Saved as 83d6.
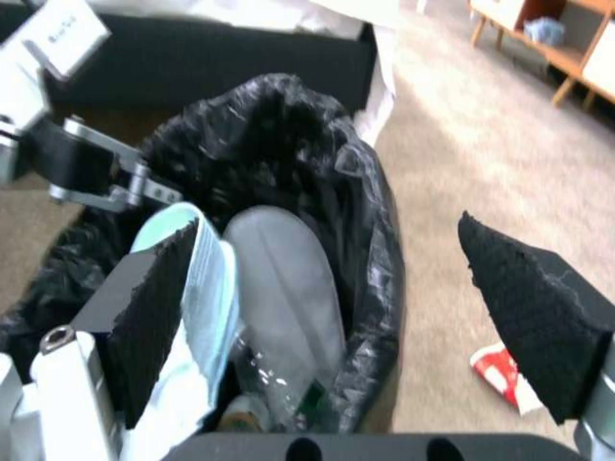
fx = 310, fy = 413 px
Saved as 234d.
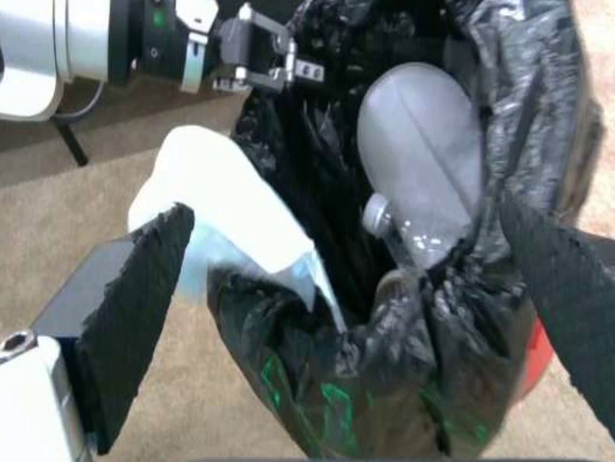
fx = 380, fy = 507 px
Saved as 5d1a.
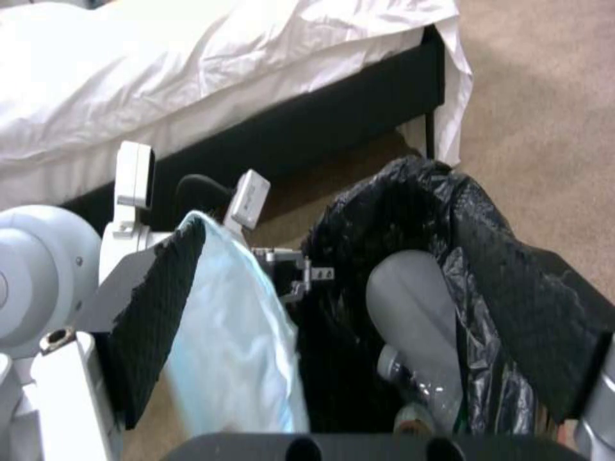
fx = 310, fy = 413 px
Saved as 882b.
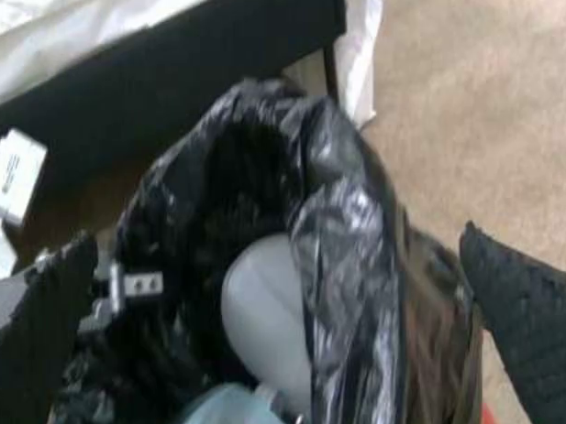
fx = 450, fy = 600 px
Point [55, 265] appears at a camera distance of 0.098 metres.
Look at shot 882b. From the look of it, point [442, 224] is 0.833 metres from the camera.
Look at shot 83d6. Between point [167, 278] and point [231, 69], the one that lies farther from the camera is point [231, 69].
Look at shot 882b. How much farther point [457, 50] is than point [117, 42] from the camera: 0.390 metres.
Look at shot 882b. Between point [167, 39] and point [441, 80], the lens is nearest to point [167, 39].
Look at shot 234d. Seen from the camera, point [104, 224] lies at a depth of 0.858 metres.
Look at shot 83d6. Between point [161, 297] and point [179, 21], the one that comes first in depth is point [161, 297].
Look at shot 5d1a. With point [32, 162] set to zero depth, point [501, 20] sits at 0.837 metres.
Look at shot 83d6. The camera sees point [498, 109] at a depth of 1.516 metres.
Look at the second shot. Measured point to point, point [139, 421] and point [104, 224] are 0.397 metres apart.
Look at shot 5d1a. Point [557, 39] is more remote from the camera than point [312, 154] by 0.430 metres.
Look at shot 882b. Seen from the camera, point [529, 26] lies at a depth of 1.178 metres.
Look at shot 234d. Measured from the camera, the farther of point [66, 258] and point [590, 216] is point [66, 258].
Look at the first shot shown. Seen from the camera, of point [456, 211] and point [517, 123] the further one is point [517, 123].
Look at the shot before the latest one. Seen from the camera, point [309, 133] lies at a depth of 0.864 metres.
